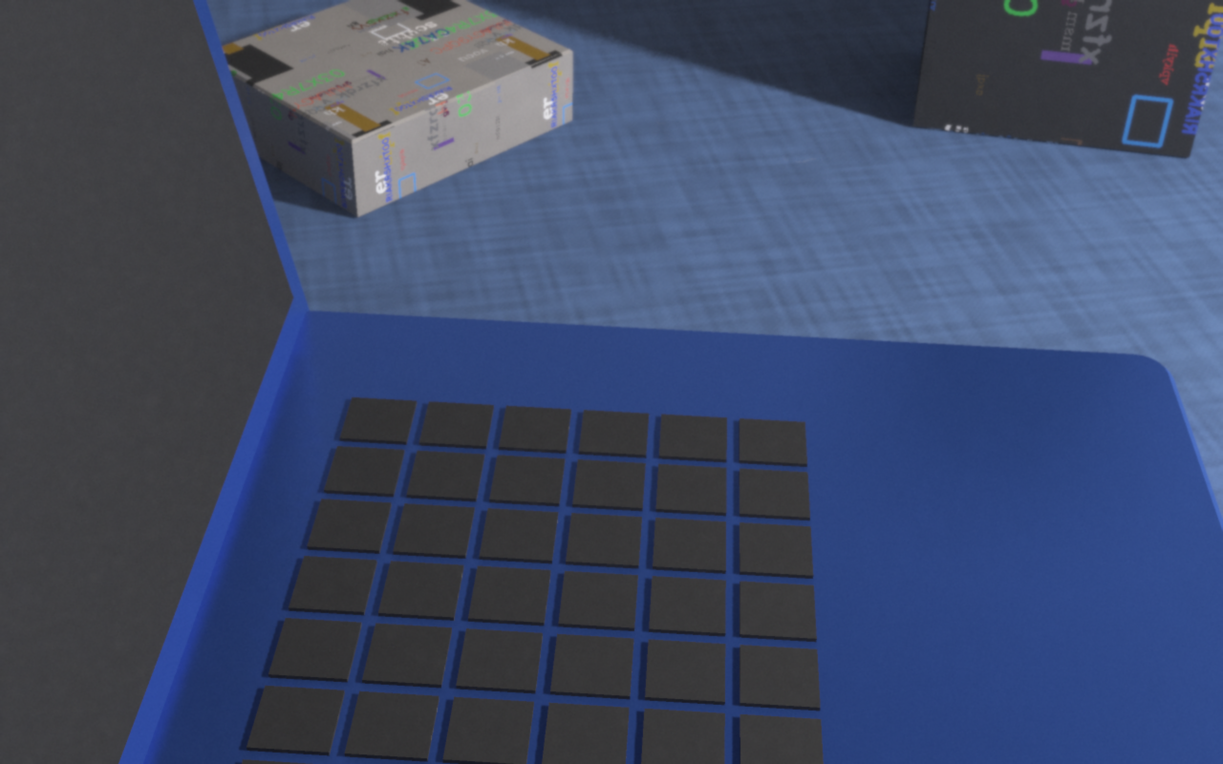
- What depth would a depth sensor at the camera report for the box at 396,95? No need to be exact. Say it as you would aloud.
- fifty-one centimetres
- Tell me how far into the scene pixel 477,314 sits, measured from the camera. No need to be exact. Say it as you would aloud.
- forty-six centimetres
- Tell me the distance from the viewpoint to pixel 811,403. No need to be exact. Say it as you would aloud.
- forty-two centimetres
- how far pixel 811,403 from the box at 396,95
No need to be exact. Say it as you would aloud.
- eighteen centimetres
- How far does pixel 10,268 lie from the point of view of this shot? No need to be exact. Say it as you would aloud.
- twenty-nine centimetres
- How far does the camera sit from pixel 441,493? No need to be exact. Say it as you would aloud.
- thirty-eight centimetres
